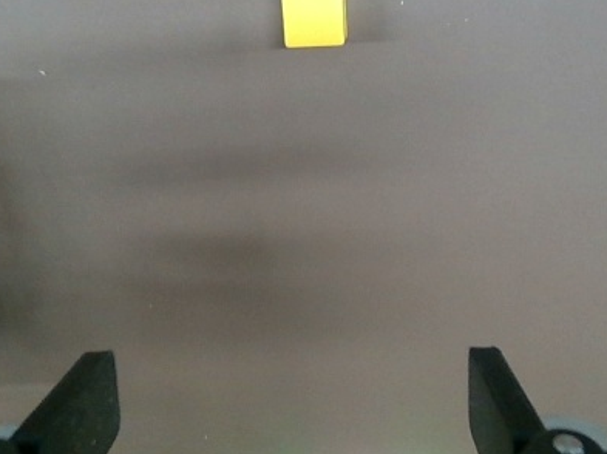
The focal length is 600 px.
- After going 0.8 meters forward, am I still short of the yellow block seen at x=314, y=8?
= No
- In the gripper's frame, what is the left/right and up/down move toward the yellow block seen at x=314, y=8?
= 0.002 meters left and 0.132 meters up
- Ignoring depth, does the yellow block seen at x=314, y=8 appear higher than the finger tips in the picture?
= Yes
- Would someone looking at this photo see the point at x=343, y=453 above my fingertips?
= No
